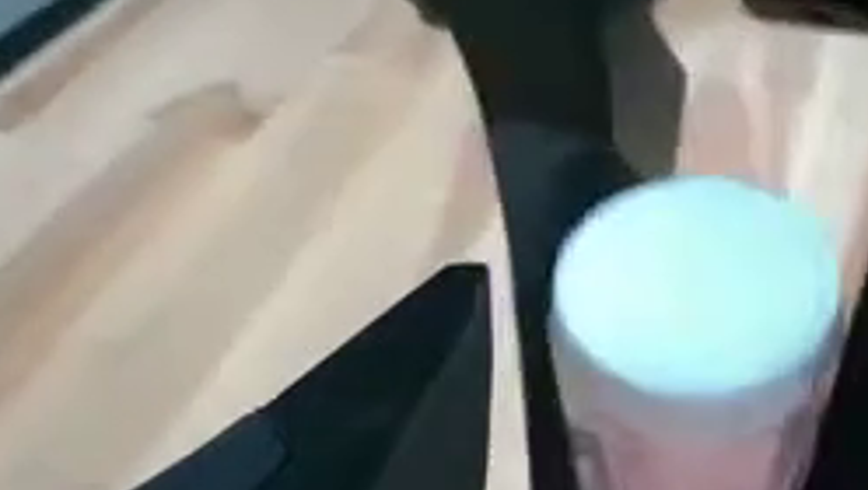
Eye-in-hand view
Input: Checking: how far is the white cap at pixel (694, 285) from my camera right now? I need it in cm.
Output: 10.7
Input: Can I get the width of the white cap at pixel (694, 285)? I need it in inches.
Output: 1.0
